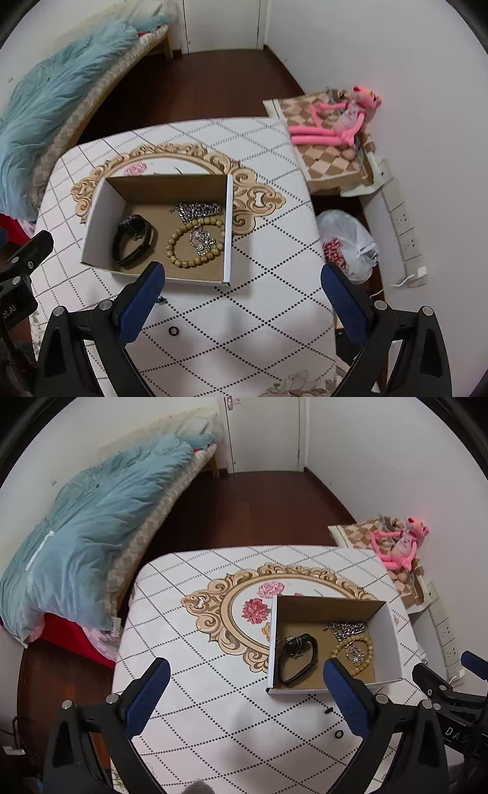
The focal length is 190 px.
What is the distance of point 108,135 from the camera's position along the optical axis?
98.9 cm

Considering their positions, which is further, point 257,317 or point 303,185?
point 303,185

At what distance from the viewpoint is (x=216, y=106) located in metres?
1.11

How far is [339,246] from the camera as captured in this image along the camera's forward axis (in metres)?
0.53

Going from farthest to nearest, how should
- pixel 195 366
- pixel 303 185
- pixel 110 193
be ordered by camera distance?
pixel 303 185 > pixel 110 193 > pixel 195 366

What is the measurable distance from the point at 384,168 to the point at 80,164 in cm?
88.7

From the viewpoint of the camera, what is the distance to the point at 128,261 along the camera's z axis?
22.1 centimetres

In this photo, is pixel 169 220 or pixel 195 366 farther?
pixel 169 220

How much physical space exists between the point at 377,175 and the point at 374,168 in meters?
0.03

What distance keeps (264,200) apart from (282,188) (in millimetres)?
36

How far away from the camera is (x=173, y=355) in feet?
0.56

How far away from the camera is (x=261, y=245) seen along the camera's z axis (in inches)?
9.92

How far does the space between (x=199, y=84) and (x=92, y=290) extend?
4.844 ft

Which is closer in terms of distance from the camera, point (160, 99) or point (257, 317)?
point (257, 317)

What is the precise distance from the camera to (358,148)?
0.64 meters

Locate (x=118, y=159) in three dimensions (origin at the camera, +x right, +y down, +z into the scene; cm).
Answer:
(-24.8, -8.2, 32.1)

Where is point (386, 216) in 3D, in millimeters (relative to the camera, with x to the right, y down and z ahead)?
(506, 57, 554)

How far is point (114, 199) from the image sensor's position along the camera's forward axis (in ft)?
0.78

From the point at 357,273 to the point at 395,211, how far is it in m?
0.24

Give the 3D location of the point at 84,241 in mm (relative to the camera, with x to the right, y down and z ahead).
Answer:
(-190, 47, 170)

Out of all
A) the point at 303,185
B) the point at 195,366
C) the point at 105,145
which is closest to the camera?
the point at 195,366

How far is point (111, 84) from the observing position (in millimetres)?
654

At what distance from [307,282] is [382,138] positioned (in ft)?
1.97
